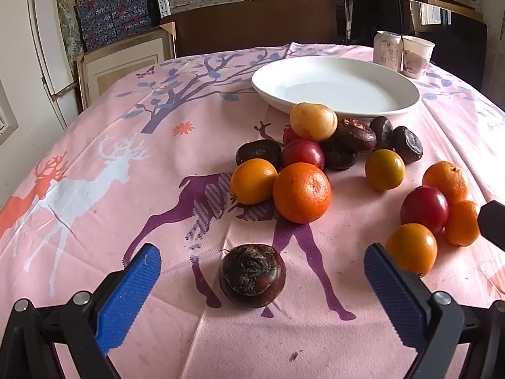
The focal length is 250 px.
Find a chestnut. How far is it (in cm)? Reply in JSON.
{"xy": [253, 276], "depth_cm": 13.5}
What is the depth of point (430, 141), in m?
0.261
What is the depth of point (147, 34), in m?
1.036
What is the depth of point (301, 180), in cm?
17.5
